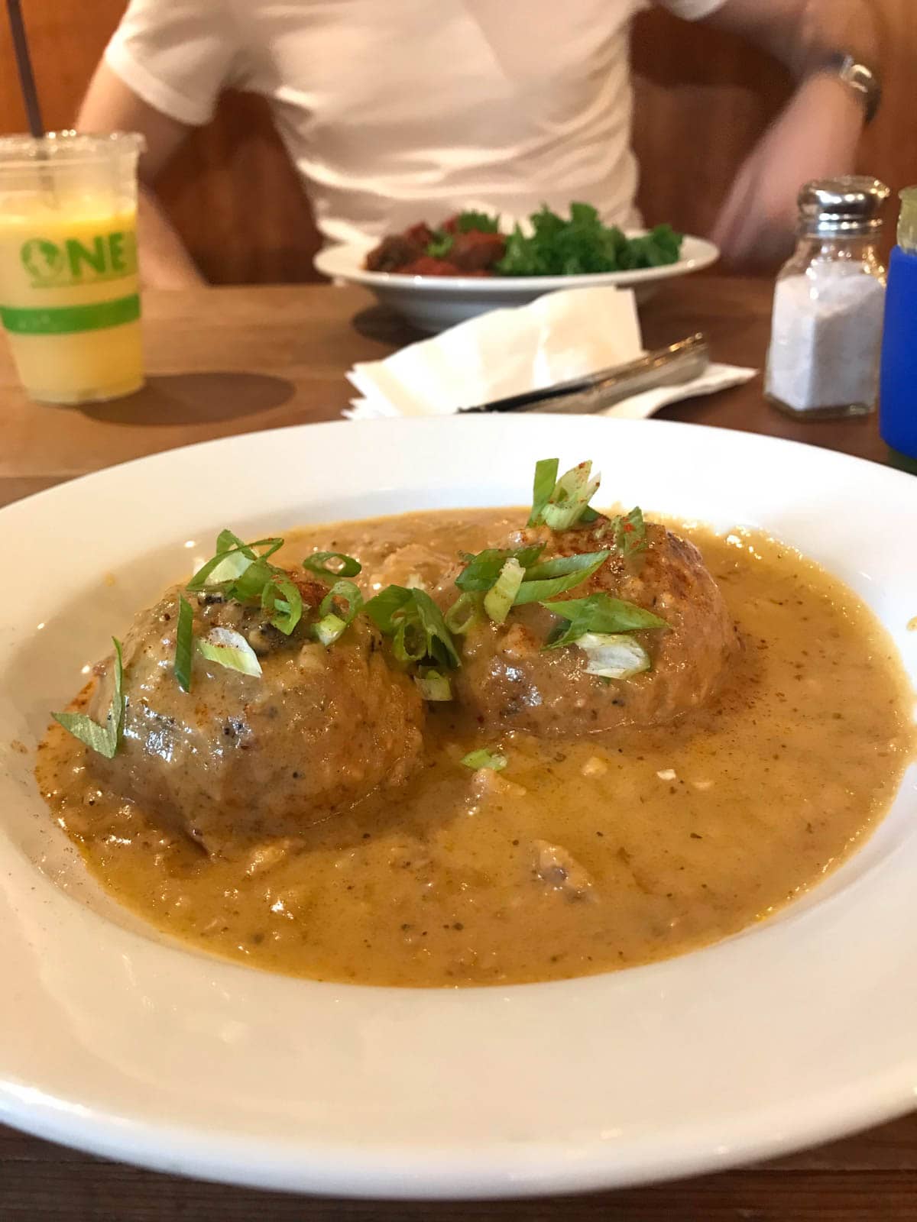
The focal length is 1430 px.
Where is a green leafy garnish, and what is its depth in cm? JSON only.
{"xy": [584, 244], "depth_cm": 89.0}
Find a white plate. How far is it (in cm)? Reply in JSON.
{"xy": [492, 292], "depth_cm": 86.4}
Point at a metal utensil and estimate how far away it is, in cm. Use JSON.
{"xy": [610, 382], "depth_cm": 76.2}
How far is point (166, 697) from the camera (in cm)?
50.6
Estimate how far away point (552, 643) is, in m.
0.54
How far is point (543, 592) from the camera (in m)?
0.53
